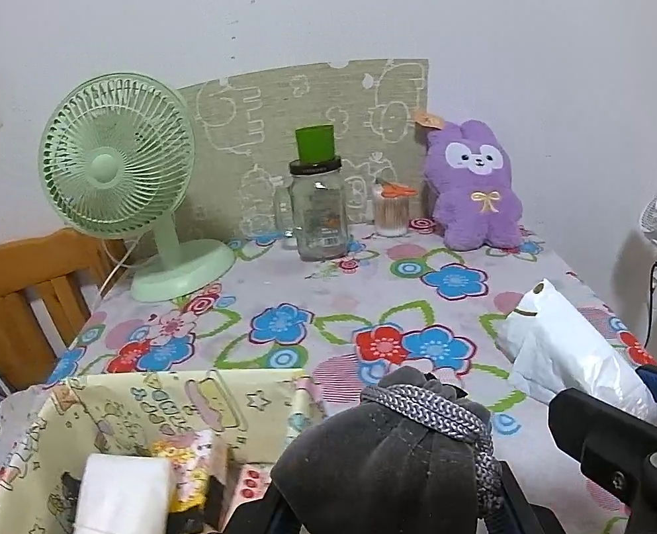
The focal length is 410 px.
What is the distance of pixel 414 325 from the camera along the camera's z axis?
41.4cm

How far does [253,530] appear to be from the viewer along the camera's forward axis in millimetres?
75

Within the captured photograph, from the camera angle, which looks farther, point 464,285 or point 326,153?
point 326,153

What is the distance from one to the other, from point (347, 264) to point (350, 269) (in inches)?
0.82

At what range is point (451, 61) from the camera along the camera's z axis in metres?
0.590

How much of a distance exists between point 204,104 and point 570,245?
2.392 feet

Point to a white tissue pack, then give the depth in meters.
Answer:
(123, 508), 0.170 meters

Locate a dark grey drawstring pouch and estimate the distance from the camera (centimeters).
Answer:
[388,488], 8.1 centimeters

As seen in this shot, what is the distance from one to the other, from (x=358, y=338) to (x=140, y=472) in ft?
0.858

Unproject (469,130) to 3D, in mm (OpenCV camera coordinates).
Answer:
(216, -232, 610)

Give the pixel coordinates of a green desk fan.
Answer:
(123, 177)

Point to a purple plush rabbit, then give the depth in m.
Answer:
(477, 187), 0.554 m

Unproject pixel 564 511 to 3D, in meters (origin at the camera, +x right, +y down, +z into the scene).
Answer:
(0.155, 0.157, 0.199)

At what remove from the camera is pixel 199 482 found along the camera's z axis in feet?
0.661

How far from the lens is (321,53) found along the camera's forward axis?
1.930ft

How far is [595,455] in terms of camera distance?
0.231ft

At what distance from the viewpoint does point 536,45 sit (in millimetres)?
564

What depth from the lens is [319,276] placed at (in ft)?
1.768

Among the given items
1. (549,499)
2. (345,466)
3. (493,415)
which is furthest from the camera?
(493,415)

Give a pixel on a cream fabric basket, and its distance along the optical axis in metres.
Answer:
[50,429], 0.221 metres

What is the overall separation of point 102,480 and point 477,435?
8.50 inches

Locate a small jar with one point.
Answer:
(392, 210)

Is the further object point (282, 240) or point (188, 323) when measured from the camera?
point (282, 240)
